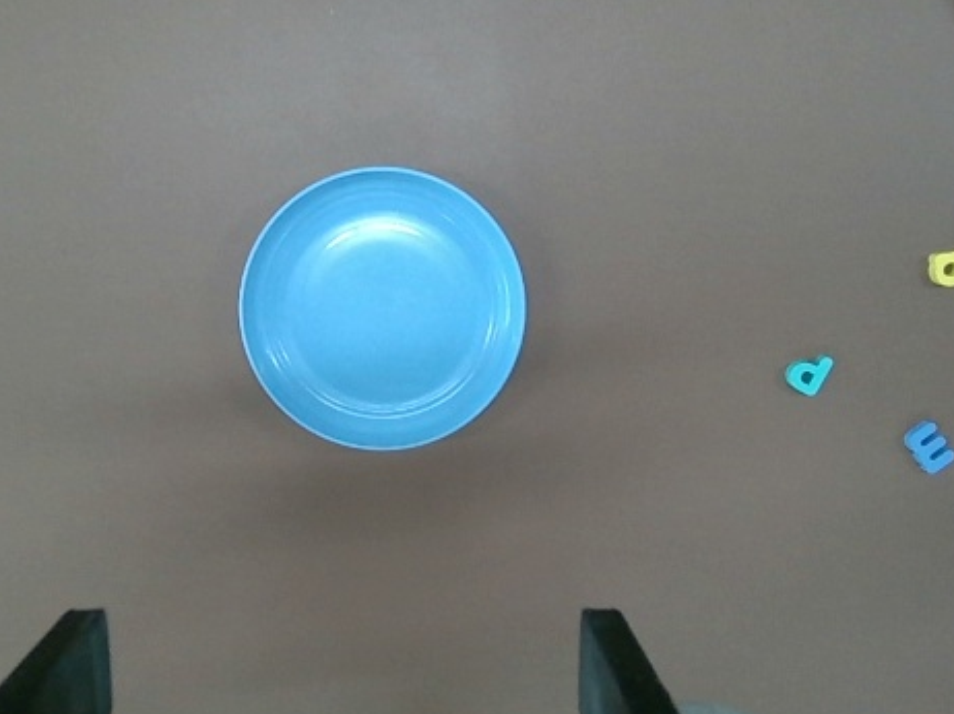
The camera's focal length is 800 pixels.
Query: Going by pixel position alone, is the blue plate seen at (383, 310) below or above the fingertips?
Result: Above.
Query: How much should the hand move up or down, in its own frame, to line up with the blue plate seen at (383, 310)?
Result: Up 3.7 cm.
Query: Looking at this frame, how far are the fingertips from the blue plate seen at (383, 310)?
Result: 41.1 cm.
